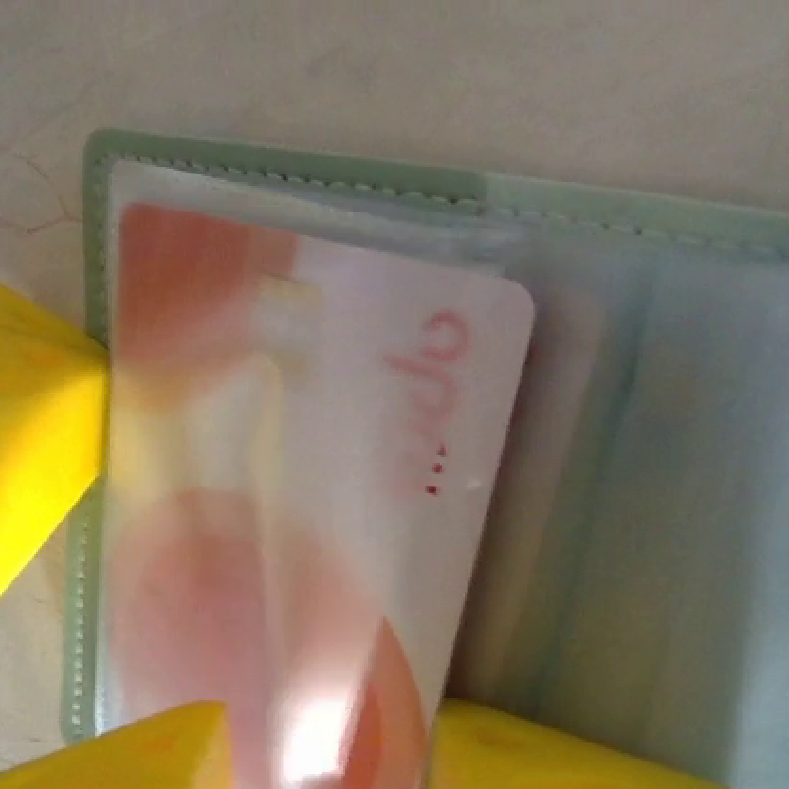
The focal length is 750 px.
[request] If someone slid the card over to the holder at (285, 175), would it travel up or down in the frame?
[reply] Up.
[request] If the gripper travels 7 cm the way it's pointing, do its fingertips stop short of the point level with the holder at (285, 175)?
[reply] No.
